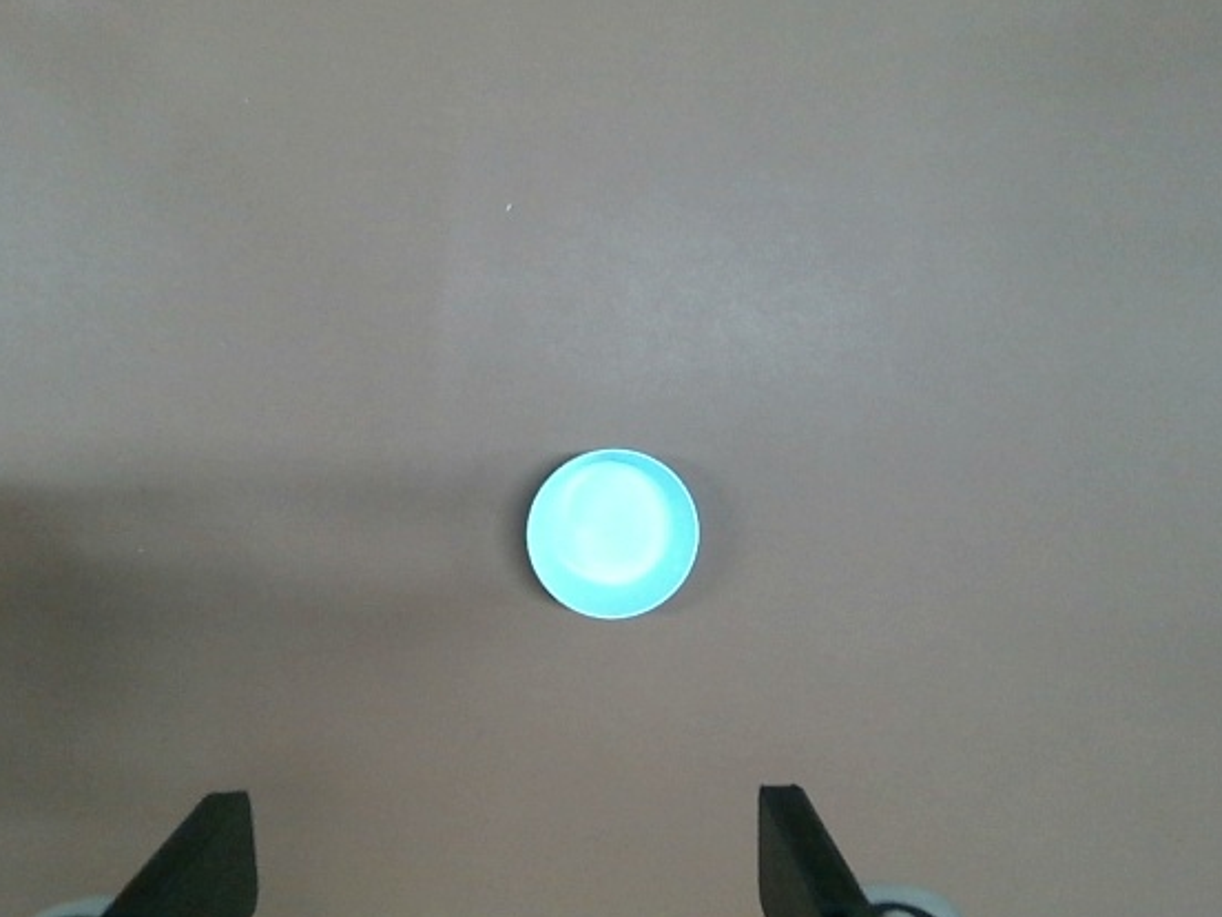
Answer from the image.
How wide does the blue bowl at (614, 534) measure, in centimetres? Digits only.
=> 12.6
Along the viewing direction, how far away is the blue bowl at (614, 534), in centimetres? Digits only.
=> 62.5
